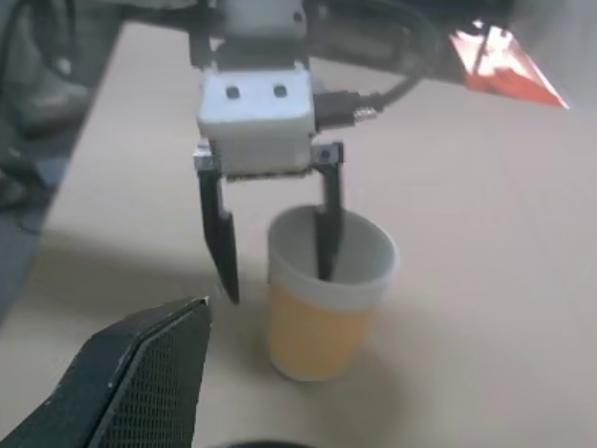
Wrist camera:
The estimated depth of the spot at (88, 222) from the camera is 421 millimetres.
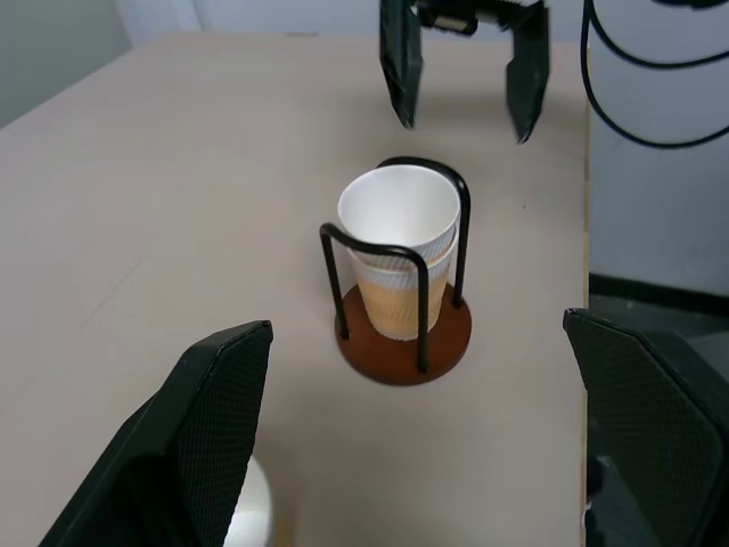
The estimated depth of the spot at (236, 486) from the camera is 81 millimetres.
